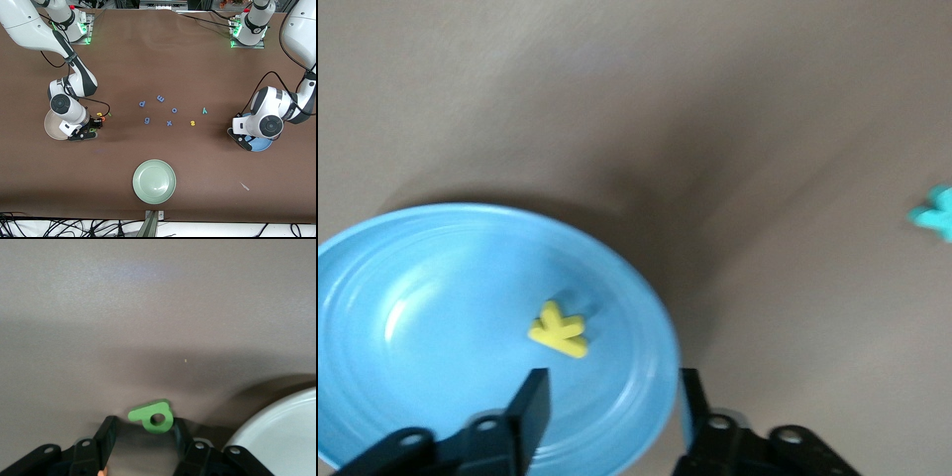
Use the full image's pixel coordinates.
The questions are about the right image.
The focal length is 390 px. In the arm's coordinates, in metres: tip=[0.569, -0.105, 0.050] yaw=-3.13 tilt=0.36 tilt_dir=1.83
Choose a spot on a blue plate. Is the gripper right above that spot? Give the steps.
Blue plate: at (427, 306)
Going straight down, the gripper lands at: (610, 320)
Offset right in the picture ≈ -0.095 m
Offset up in the picture ≈ 0.013 m
Picture right, in the arm's axes = (cos(yaw), sin(yaw)) = (cos(-3.13), sin(-3.13)) = (-1.000, -0.012)
Picture up, in the arm's axes = (-sin(yaw), cos(yaw)) = (0.012, -1.000)
Move = offset right * picture right + offset up * picture up = -0.095 * (-1.000, -0.012) + 0.013 * (0.012, -1.000) = (0.095, -0.012) m
Goal = tip + move = (0.569, -0.105) + (0.095, -0.012) = (0.664, -0.117) m
Length of the move = sqrt(0.095^2 + (-0.012)^2) = 0.096 m
Lined up (within 0.02 m)? 0.096 >= 0.02, so no
